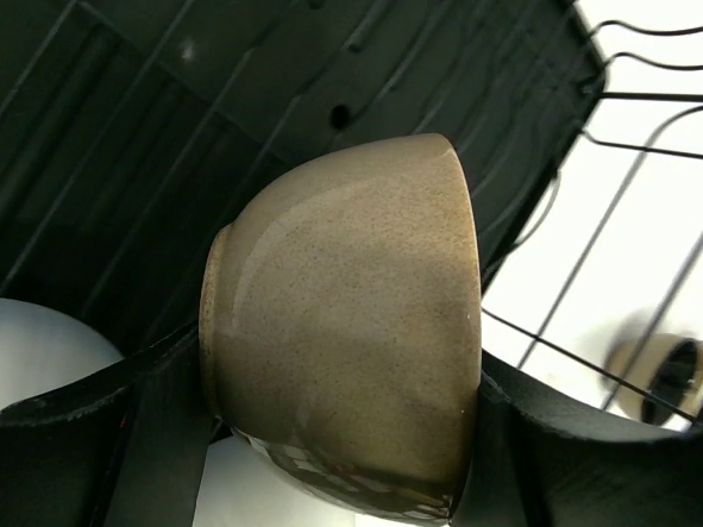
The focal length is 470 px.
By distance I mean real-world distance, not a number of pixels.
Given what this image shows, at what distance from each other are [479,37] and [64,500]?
0.950 ft

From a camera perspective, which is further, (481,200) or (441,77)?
(481,200)

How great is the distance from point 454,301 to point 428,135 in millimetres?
53

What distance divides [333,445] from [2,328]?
0.113 meters

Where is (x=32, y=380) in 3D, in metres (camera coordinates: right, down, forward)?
(-0.093, 0.034, 0.134)

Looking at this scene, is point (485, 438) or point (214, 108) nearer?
point (485, 438)

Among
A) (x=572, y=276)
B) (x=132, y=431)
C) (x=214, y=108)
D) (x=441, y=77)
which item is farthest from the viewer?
(x=572, y=276)

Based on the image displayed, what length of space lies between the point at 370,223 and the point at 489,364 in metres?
0.041

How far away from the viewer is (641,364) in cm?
48.9

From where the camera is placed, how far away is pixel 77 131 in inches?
7.06

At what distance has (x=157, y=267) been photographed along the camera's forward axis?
0.212 m

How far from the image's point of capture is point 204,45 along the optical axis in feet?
0.645

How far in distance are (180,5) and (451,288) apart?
6.65 inches

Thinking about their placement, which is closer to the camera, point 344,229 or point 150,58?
point 344,229

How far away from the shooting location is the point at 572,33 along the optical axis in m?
0.304

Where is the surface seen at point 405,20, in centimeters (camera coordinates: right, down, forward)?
(2.8, -12.7, 24.5)

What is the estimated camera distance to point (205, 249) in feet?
0.729

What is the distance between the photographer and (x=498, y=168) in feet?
1.018

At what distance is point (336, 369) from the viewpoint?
0.095 metres

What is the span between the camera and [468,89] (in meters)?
0.280

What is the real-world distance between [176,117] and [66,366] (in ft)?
0.364

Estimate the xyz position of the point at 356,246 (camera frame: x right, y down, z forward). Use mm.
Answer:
(1, -4, 100)

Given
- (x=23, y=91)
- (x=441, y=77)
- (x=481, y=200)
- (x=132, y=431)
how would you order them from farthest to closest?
(x=481, y=200)
(x=441, y=77)
(x=23, y=91)
(x=132, y=431)
